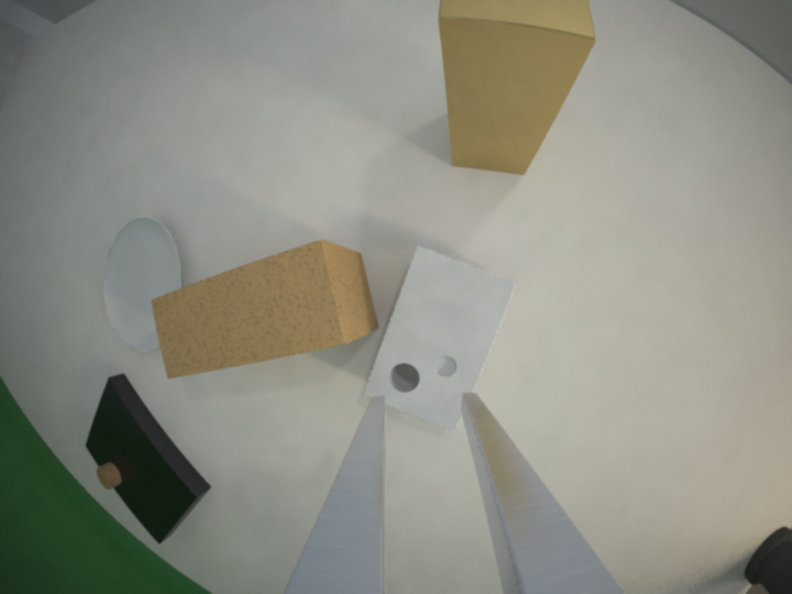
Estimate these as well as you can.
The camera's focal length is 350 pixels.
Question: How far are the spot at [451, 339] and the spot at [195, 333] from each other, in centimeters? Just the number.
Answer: 16.9

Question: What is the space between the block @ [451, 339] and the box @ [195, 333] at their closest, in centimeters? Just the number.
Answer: 1.0

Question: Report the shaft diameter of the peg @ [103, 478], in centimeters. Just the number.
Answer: 3.1

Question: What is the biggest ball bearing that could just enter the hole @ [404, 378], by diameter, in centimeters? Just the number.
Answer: 2.1

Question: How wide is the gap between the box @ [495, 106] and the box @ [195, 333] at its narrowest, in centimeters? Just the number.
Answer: 9.6

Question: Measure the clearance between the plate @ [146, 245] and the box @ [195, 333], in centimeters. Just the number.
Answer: 3.7

